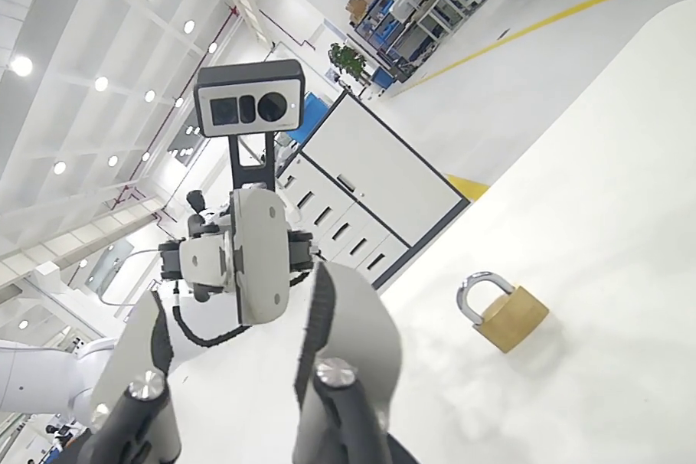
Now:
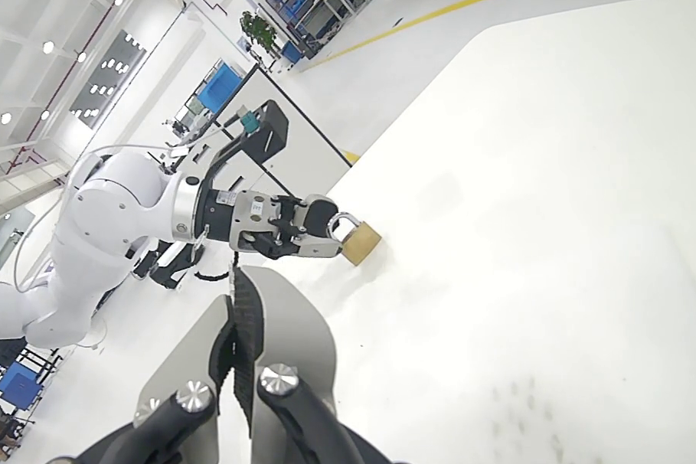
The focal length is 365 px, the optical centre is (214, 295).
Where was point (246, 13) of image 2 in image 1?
[334, 45]
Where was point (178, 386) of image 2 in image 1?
moved
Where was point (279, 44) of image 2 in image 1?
[369, 70]
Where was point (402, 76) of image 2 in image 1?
[520, 89]
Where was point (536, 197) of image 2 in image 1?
out of view
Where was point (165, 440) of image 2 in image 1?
on the gripper
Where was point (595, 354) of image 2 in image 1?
out of view
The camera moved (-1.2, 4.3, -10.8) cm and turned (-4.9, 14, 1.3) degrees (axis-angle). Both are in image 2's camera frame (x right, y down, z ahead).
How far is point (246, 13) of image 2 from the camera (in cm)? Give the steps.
In image 1: (334, 45)
Lens distortion: too large to triangulate
Estimated depth ≈ 569.1 cm
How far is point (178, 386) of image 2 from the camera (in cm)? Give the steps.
In image 1: it moved, so can't triangulate
Estimated depth ≈ 9.8 cm
